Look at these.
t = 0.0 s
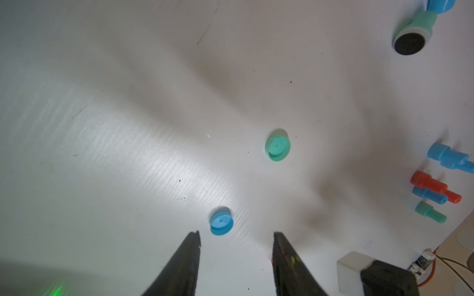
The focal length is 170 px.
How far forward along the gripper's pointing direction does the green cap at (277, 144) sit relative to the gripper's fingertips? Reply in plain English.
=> 94 mm forward.
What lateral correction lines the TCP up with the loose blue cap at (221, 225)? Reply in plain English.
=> Roughly 16 mm to the left for the loose blue cap at (221, 225).
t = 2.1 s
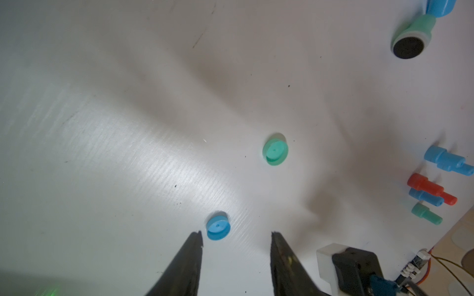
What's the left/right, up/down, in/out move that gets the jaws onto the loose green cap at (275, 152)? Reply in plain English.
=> 42 mm to the right, 5 mm up and 91 mm forward, gripper frame.
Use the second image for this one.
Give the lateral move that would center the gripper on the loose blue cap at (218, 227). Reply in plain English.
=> Should be 20 mm to the left.
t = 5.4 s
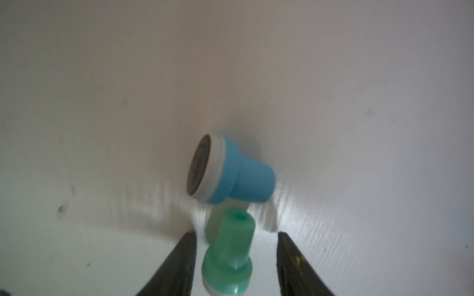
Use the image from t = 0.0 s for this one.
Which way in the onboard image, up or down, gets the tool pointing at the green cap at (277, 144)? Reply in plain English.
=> Direction: up.
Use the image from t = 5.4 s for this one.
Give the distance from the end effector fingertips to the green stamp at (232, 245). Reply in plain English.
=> Approximately 18 mm.
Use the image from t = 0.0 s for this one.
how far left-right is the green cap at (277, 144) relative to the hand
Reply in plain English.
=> Maybe 43 mm to the right.
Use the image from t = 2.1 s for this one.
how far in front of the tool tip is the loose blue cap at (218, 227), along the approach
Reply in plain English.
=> Approximately 65 mm.
